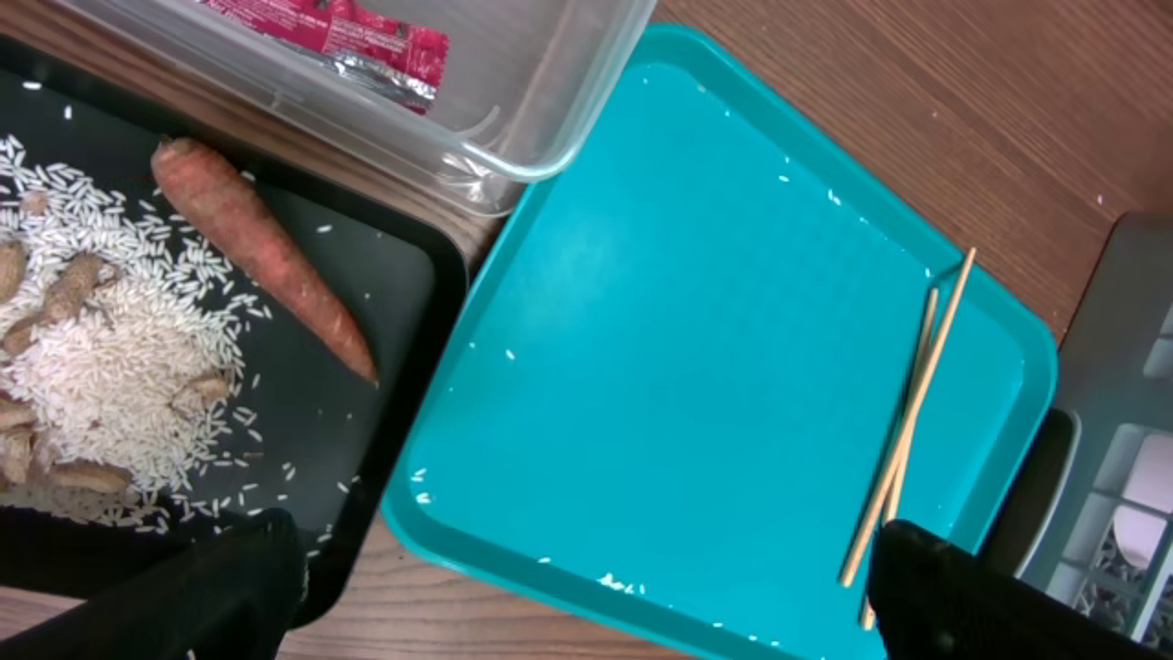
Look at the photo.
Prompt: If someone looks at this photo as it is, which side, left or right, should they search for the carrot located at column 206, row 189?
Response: left

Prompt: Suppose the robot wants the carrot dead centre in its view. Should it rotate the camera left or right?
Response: left

